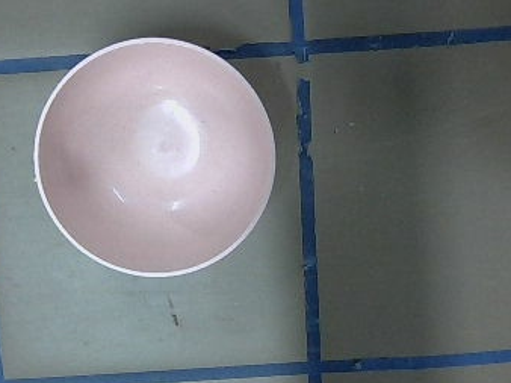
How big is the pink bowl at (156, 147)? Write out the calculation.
Actual size ≈ 15.1 cm
Opposite edges: (69, 72), (239, 242)
Apparent size = sqrt((239 - 69)^2 + (242 - 72)^2) = 240 px
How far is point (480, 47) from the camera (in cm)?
48.5
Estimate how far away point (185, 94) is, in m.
0.481
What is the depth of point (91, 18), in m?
0.483
